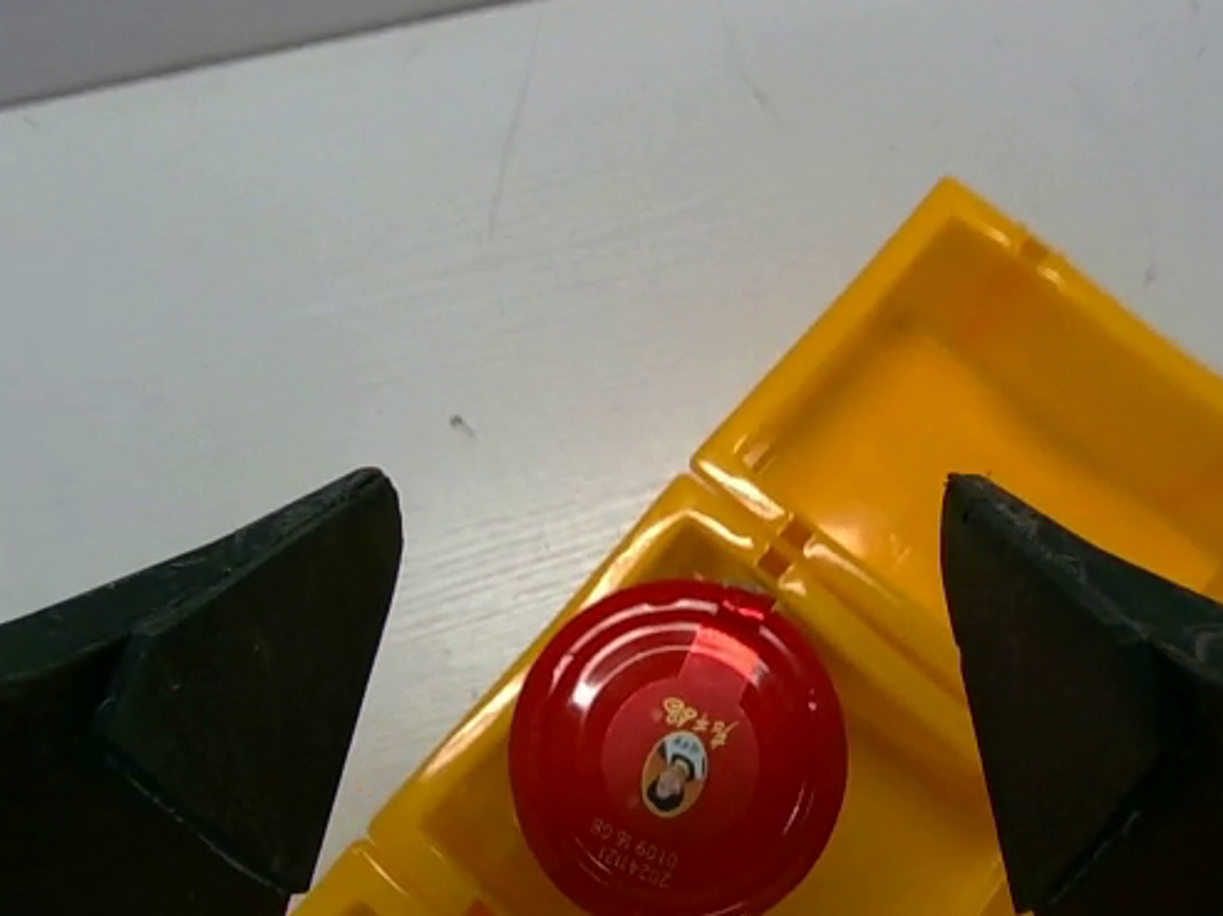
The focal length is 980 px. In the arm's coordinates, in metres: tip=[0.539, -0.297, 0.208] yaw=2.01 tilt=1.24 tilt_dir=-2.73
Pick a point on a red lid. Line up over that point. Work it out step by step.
Red lid: at (678, 733)
Where the gripper would land: (650, 631)
Offset right in the image ≈ 0.004 m
Offset up in the image ≈ -0.034 m
Image right, in the arm's axes = (cos(yaw), sin(yaw)) = (cos(2.01), sin(2.01)) = (-0.425, 0.905)
Image up, in the arm's axes = (-sin(yaw), cos(yaw)) = (-0.905, -0.425)
Move = offset right × image right + offset up × image up = 0.004 × (-0.425, 0.905) + (-0.034) × (-0.905, -0.425) = (0.029, 0.018) m
Goal = tip + move = (0.539, -0.297) + (0.029, 0.018) = (0.568, -0.279) m
Distance to move = √(0.029² + 0.018²) = 0.034 m
Lined up to begin with (within 0.02 m)? 0.034 ≥ 0.02, so no
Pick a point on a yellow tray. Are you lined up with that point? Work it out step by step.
Yellow tray: at (971, 351)
Where the gripper would land: (650, 631)
Offset right in the image ≈ 0.111 m
Offset up in the image ≈ 0.096 m
Image right, in the arm's axes = (cos(yaw), sin(yaw)) = (cos(2.01), sin(2.01)) = (-0.425, 0.905)
Image up, in the arm's axes = (-sin(yaw), cos(yaw)) = (-0.905, -0.425)
Move = offset right × image right + offset up × image up = 0.111 × (-0.425, 0.905) + 0.096 × (-0.905, -0.425) = (-0.134, 0.060) m
Goal = tip + move = (0.539, -0.297) + (-0.134, 0.060) = (0.405, -0.237) m
Distance to move = √((-0.134)² + 0.060²) = 0.147 m
Lined up (within 0.02 m)? 0.147 ≥ 0.02, so no
